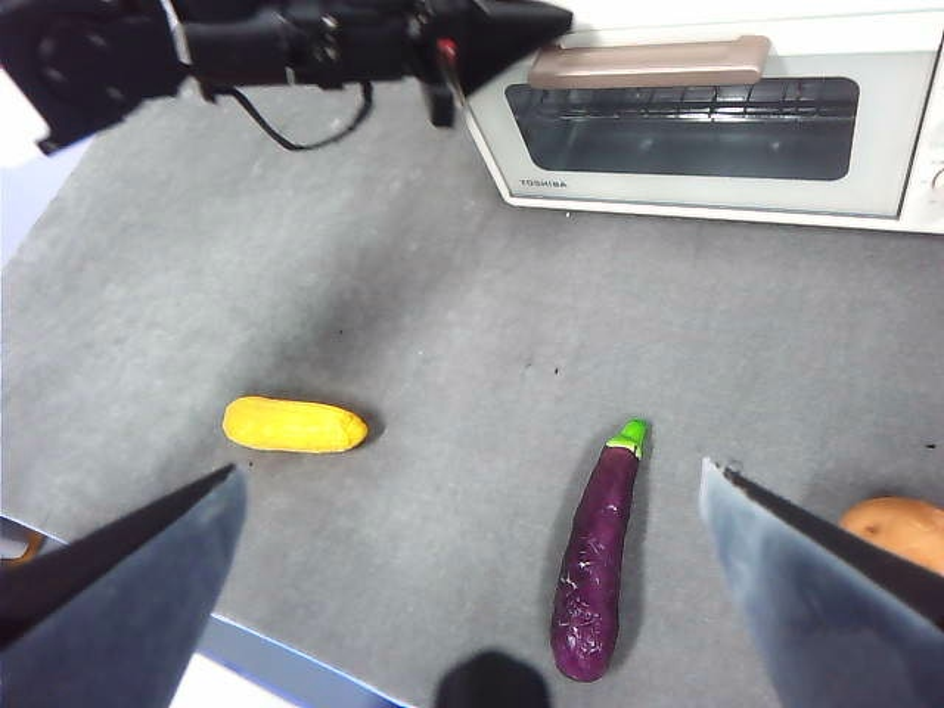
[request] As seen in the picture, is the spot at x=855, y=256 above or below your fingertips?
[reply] above
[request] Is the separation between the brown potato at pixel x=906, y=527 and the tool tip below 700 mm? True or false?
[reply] true
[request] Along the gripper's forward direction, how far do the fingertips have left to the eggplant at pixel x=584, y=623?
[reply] 194 mm
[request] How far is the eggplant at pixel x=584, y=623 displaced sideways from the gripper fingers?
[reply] right 60 mm
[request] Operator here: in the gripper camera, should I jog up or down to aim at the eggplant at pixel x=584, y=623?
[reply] down
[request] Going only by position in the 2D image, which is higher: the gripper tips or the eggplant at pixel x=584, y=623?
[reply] the gripper tips
